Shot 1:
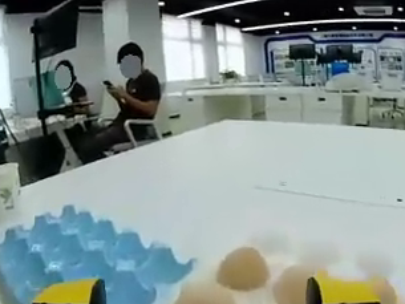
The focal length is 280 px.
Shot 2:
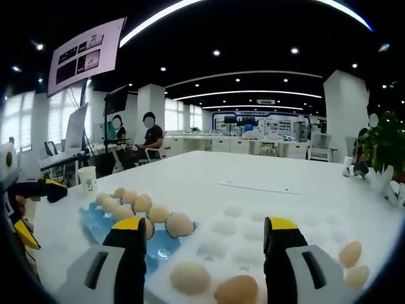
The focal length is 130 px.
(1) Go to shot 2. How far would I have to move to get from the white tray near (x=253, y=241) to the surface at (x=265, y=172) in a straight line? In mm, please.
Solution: 452
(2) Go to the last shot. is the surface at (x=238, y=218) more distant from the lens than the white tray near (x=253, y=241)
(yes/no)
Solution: yes
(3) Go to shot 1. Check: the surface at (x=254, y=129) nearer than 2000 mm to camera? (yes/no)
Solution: yes
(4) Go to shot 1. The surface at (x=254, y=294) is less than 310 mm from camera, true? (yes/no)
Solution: yes
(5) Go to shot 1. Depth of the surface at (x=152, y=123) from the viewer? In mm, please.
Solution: 2229
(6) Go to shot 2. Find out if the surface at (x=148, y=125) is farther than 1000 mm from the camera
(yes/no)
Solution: yes
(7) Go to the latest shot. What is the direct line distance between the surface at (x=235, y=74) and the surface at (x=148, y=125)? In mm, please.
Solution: 3140
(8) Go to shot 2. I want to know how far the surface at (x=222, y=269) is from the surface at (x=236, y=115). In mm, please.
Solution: 6288
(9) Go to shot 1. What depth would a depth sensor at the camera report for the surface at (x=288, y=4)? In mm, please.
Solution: 5418
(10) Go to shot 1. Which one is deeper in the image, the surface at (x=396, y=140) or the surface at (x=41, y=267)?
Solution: surface at (x=396, y=140)
